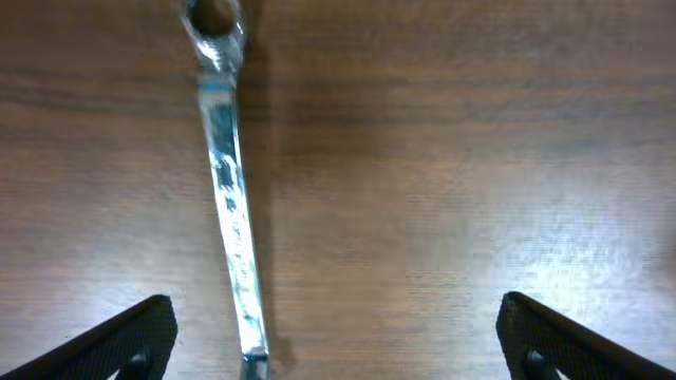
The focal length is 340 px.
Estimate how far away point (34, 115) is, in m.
0.12
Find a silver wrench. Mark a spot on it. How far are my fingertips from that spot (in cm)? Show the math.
Where the fingertips would meet: pixel (336, 312), depth ≈ 9.5 cm
Silver wrench: pixel (219, 46), depth ≈ 10.5 cm
Forward = object depth - fingertip depth = 10.5 - 9.5 = 1.0 cm
Right of the fingertips ≈ -3.6 cm
Down from the fingertips ≈ -7.8 cm
Distance = √(forward² + right² + down²) = √(1.0² + (-3.6)² + (-7.8)²) = 8.6 cm
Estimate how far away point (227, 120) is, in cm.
10.8
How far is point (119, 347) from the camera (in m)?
0.07
